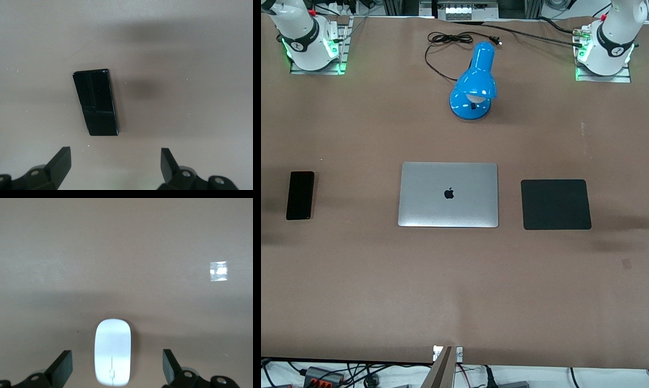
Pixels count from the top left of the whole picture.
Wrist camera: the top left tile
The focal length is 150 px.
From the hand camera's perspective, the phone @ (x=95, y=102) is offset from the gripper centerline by 2.7 centimetres up.
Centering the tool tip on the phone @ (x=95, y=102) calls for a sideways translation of 5.4 centimetres left.
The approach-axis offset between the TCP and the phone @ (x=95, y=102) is 16.1 centimetres.
